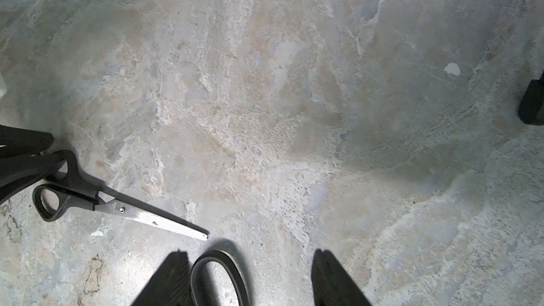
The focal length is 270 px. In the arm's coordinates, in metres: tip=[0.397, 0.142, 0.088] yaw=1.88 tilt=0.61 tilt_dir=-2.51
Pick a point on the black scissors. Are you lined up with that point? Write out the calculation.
Black scissors: at (68, 191)
Going straight down, the gripper lands at: (274, 209)
Error right in the image ≈ -0.165 m
Error up in the image ≈ 0.006 m
Image right, in the arm's axes = (cos(yaw), sin(yaw)) = (cos(1.88), sin(1.88)) = (-0.304, 0.953)
Image up, in the arm's axes = (-sin(yaw), cos(yaw)) = (-0.953, -0.304)
Move = error right * image right + error up * image up = -0.165 * (-0.304, 0.953) + 0.006 * (-0.953, -0.304) = (0.044, -0.159) m
Goal = tip + move = (0.397, 0.142) + (0.044, -0.159) = (0.441, -0.017) m
Distance to move = sqrt(0.044^2 + (-0.159)^2) = 0.165 m
Lined up (within 0.02 m)? 0.165 >= 0.02, so no
